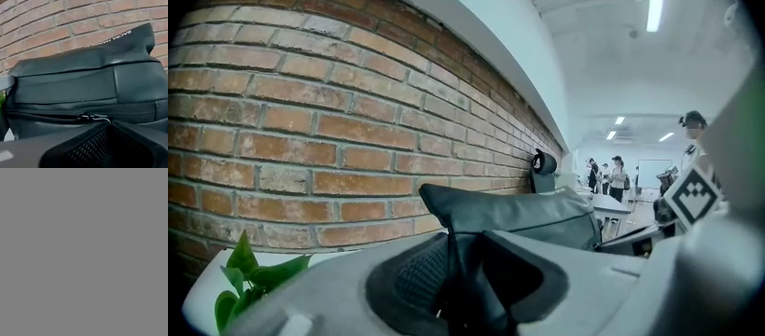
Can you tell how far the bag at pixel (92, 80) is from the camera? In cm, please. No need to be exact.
12
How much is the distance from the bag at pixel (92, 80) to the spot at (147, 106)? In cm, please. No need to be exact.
6
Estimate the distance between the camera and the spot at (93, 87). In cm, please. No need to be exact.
12
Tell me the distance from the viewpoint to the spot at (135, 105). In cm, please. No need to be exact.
9
